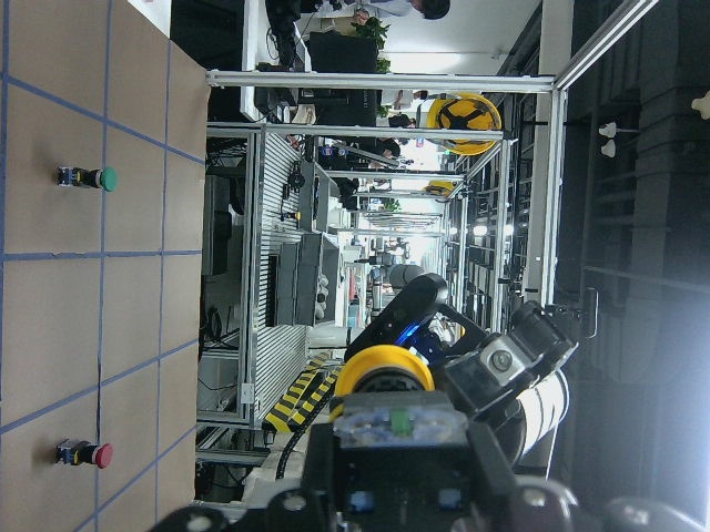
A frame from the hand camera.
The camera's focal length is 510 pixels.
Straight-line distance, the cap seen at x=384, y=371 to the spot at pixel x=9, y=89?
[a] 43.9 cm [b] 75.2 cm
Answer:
[b] 75.2 cm
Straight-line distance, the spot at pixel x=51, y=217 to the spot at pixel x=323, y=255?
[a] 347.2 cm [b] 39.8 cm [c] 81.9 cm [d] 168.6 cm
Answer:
[d] 168.6 cm
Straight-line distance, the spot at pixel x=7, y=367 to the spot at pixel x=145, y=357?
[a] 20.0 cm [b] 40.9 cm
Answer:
[b] 40.9 cm
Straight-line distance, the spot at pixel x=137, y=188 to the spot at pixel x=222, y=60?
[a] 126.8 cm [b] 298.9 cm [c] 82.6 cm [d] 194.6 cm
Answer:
[a] 126.8 cm
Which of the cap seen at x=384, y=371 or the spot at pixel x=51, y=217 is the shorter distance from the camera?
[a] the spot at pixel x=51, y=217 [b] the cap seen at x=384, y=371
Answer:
[b] the cap seen at x=384, y=371
